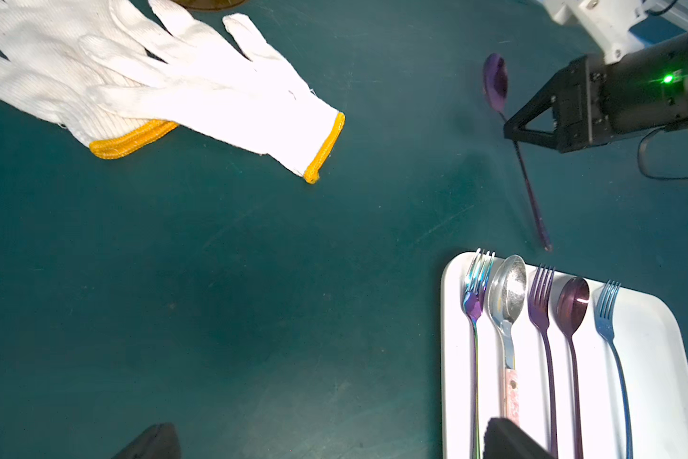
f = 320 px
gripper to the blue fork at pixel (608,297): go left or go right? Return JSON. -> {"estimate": "right"}
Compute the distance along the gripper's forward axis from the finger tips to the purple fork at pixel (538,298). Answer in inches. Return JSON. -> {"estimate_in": 7.2}
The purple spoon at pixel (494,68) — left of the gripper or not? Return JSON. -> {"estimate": false}
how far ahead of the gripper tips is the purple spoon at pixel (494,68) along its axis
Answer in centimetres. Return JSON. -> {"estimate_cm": 33.5}
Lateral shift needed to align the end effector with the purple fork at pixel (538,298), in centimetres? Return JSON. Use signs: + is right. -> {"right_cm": 19.7}
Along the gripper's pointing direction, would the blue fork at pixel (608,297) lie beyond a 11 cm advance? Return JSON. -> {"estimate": true}
